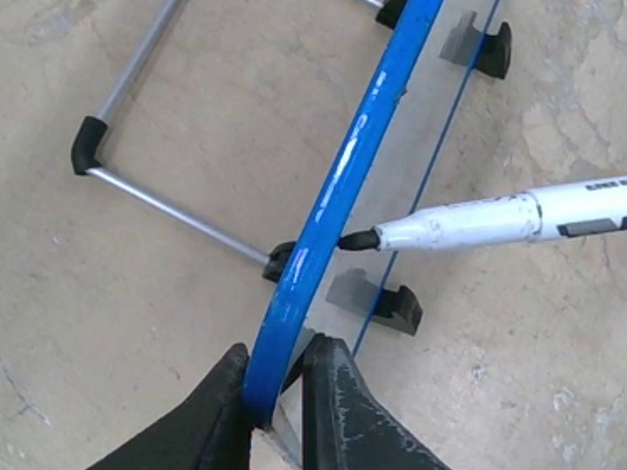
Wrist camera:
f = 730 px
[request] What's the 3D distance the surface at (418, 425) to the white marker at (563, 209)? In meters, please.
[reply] They're about 0.225 m apart.
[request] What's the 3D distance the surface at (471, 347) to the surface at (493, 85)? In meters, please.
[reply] They're about 0.142 m apart.
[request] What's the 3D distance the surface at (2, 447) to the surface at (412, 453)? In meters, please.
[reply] They're about 0.252 m apart.
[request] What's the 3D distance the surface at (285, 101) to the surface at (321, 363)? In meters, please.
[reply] They're about 0.247 m apart.
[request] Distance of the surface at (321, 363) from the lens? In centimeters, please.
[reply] About 12.6 cm from the camera.
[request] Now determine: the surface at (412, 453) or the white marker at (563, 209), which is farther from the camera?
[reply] The white marker at (563, 209), by depth.
